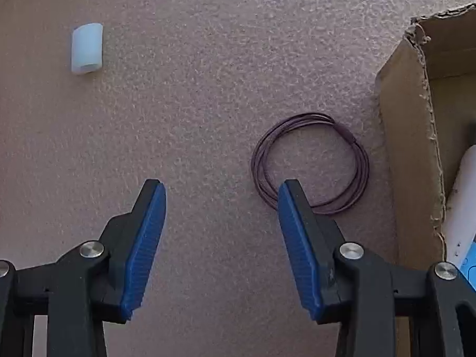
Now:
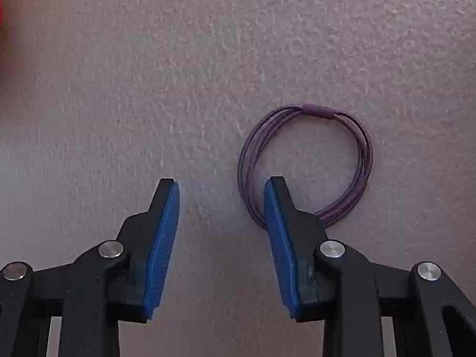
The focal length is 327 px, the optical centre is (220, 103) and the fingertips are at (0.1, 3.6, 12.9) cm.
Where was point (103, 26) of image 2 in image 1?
[40, 164]
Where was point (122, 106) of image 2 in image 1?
[64, 230]
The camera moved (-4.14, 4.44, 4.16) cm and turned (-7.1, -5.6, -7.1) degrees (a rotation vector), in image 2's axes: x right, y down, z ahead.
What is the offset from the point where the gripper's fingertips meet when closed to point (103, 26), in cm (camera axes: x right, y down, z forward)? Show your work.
In image 1: (40, 164)
Lens distortion: too large to triangulate
Depth ≈ 16.9 cm
Right of the camera ≈ -6.5 cm
Down from the camera ≈ -4.3 cm
Offset = (right, down, depth) - fingertips = (-6.5, -4.3, 16.9) - (0.1, 3.6, 12.9) = (-6.6, -7.9, 4.0) cm
Between the fingers? no
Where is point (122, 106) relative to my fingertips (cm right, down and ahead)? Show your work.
In image 1: (64, 230)
Lens distortion: too large to triangulate
Depth ≈ 15.8 cm
Right of the camera ≈ -4.9 cm
Down from the camera ≈ 0.1 cm
Offset = (right, down, depth) - fingertips = (-4.9, 0.1, 15.8) - (0.1, 3.6, 12.9) = (-5.0, -3.5, 2.9) cm
Between the fingers? no
